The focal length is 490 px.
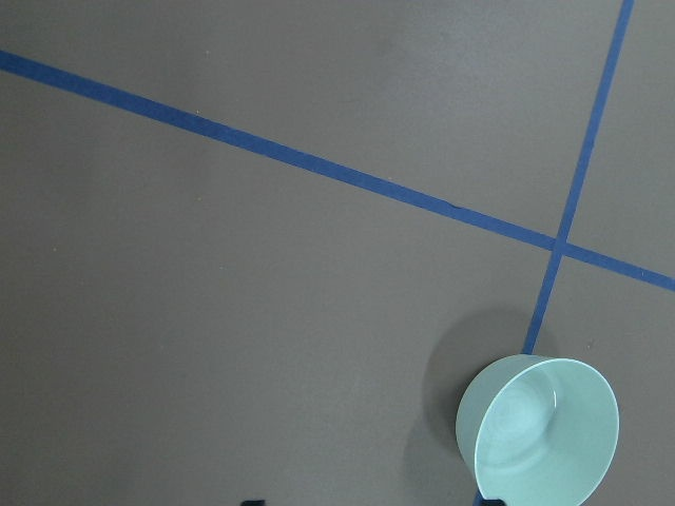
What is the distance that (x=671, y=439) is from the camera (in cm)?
42.8

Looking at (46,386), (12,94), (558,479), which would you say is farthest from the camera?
(558,479)

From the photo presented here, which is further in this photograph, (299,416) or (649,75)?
(649,75)

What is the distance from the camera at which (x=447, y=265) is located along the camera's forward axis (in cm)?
34.8

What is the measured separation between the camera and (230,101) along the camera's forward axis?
295 mm

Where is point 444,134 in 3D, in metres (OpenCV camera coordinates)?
(0.073, -0.083, 0.335)

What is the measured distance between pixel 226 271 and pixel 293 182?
70 millimetres

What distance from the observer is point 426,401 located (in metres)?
0.356

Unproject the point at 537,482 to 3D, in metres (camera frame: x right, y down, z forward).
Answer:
(0.149, 0.170, 0.364)

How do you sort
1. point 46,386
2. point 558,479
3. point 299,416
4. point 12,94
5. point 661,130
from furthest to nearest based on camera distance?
1. point 661,130
2. point 558,479
3. point 299,416
4. point 46,386
5. point 12,94

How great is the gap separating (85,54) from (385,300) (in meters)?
0.234

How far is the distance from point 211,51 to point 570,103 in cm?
25.5

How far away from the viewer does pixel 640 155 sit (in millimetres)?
381

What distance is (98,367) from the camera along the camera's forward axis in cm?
29.3

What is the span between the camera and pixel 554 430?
1.246 feet

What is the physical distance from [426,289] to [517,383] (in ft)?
0.347

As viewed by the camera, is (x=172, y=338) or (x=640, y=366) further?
(x=640, y=366)

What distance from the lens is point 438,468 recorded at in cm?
36.6

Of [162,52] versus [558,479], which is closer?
[162,52]

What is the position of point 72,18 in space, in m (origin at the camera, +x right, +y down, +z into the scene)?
(-0.145, -0.130, 0.267)

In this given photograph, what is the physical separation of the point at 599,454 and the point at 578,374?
2.42 inches

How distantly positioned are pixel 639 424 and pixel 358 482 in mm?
252

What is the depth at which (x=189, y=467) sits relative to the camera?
0.315 metres
